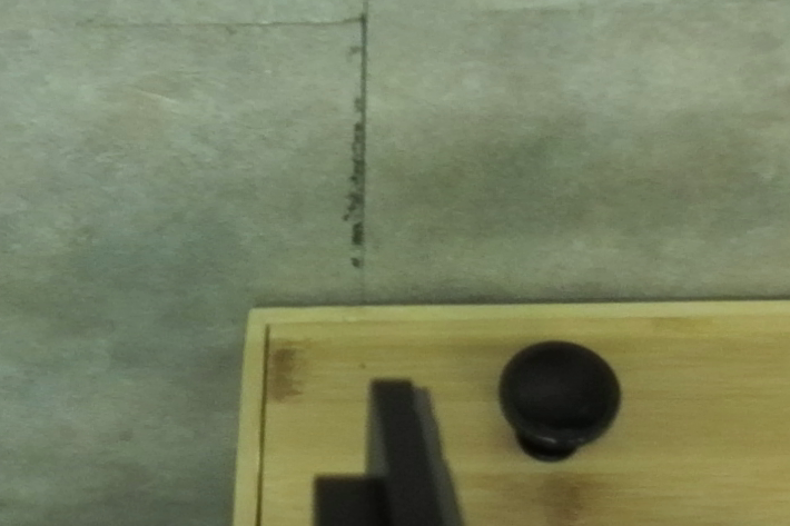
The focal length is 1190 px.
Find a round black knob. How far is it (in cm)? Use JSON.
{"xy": [554, 381], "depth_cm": 30.2}
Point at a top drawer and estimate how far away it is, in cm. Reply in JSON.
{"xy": [710, 468], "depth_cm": 31.2}
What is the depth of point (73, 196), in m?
0.320
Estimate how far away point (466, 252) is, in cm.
33.5
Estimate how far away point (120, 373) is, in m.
0.397
